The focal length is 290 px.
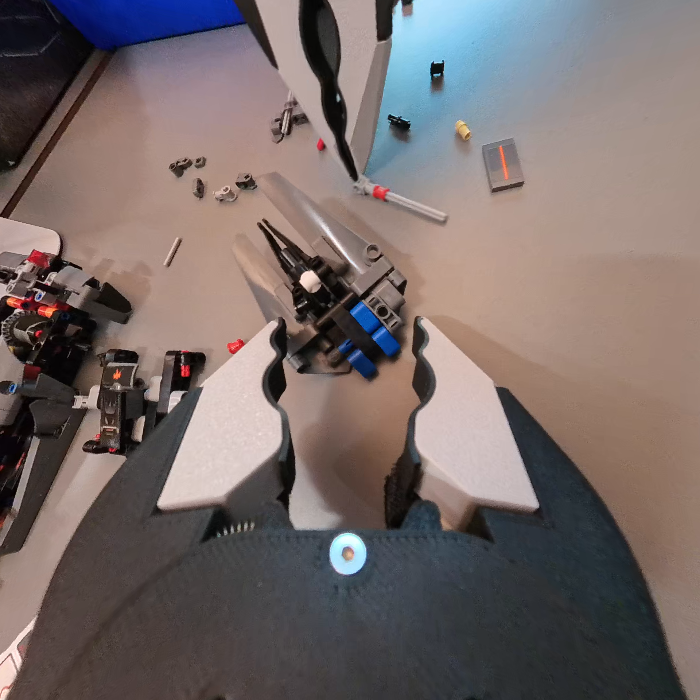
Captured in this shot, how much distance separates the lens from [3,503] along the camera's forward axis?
0.186 meters

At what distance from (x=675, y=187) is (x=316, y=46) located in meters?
0.188

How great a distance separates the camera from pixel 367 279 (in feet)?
0.467

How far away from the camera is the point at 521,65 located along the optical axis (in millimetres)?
182

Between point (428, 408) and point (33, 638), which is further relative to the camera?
point (428, 408)

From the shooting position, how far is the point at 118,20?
0.315 metres

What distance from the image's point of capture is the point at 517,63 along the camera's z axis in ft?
0.601

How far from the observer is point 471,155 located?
0.174m

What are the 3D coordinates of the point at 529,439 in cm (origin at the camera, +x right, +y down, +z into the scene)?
(4.5, 2.3, 7.4)

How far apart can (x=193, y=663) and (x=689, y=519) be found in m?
0.160

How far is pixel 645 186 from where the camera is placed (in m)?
0.142

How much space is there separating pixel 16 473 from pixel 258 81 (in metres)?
0.346

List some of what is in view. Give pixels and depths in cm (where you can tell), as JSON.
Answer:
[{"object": "grey table", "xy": [568, 303], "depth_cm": 13.8}, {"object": "loose red pin", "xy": [235, 345]}, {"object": "thin grey rod", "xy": [172, 251], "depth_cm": 22.0}, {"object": "wing assembly", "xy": [326, 288], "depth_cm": 14.5}, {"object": "smaller black sub-build", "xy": [125, 394], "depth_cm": 16.6}]

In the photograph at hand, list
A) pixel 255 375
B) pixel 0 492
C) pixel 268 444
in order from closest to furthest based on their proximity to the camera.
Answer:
pixel 268 444 → pixel 255 375 → pixel 0 492

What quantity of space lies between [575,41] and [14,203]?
0.513m

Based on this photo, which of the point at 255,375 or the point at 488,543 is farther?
the point at 255,375

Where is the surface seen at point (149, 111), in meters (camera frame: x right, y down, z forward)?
(-0.198, -0.236, 0.290)

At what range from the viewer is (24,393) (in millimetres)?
171
